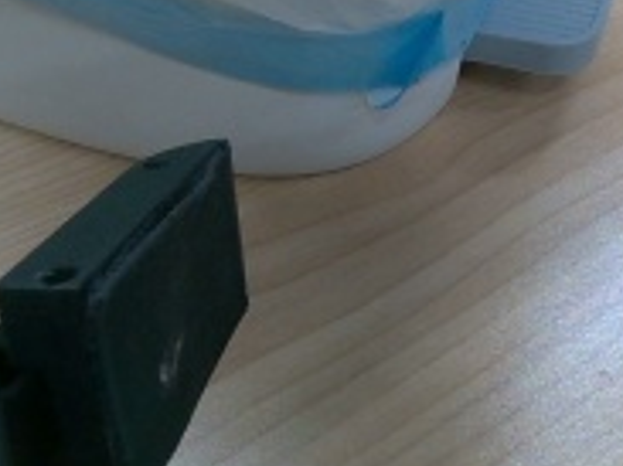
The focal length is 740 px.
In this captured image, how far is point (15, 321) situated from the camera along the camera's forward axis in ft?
0.253

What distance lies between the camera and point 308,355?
164 millimetres

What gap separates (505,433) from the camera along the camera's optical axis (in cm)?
14.9

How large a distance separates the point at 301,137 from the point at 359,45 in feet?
0.117

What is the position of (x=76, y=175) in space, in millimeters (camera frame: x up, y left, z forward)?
(15, 56, 197)

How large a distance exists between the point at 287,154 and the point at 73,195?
0.175ft

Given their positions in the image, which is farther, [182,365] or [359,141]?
[359,141]

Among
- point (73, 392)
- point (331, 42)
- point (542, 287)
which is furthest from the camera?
point (542, 287)

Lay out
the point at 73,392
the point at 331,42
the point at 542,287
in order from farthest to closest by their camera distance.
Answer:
the point at 542,287 > the point at 331,42 > the point at 73,392

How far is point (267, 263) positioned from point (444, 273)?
0.135 ft

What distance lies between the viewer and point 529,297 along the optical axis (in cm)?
16.6

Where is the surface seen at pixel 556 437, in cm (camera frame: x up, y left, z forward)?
(-4.2, -5.0, 14.7)

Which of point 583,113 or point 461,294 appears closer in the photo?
point 461,294

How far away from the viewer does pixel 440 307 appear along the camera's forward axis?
167 mm

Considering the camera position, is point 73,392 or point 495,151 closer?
point 73,392

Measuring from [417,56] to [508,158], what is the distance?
53mm

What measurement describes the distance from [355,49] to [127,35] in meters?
0.044

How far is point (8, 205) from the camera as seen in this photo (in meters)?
0.193

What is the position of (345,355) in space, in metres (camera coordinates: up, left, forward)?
(-0.026, -0.008, 0.163)

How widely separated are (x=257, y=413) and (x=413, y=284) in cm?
4.4

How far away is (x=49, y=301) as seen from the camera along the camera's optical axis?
7.5 centimetres

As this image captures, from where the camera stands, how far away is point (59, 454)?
0.268 feet

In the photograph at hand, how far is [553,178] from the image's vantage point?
0.184 meters
